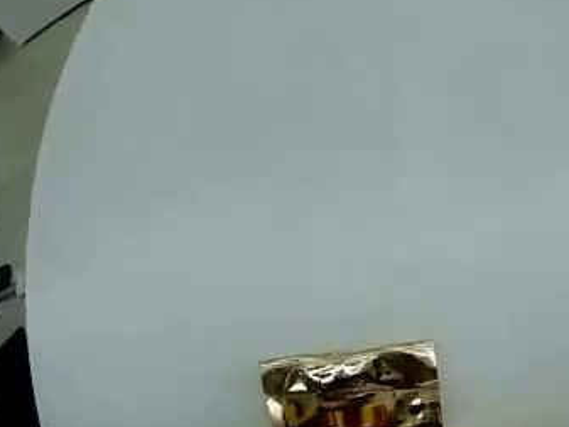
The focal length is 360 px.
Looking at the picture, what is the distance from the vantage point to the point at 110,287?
0.518 ft

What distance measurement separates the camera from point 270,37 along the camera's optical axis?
18.9cm

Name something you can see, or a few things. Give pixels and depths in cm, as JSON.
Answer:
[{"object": "crinkled gold foil sachet", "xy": [353, 421], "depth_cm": 10.1}, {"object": "round white table", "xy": [390, 124], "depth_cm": 15.5}]

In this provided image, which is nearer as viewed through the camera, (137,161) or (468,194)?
(468,194)

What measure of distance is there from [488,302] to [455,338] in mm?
20

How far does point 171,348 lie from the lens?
14.2cm

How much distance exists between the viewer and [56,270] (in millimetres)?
170

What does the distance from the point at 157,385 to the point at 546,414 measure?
16.9cm

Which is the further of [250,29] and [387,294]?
[250,29]

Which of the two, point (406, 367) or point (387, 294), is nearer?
point (406, 367)

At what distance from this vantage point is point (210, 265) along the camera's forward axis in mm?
150

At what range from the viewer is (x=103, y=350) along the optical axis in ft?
0.488

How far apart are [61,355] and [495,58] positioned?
0.282 m

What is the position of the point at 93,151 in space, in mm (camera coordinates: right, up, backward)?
(-115, 41, -190)

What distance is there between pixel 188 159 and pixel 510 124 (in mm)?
157

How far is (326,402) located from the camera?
0.105 m

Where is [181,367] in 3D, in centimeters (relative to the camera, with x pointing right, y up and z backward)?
(-4.6, -6.3, -13.8)

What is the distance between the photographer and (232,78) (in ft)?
0.601
